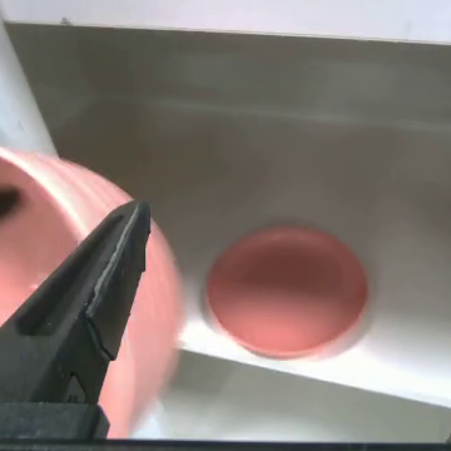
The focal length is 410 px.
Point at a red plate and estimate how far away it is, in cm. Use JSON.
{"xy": [287, 291], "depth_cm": 45.6}
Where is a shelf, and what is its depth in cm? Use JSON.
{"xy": [416, 338], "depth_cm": 43.1}
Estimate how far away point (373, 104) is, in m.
0.694
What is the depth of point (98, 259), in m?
0.100
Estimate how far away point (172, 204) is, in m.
0.609
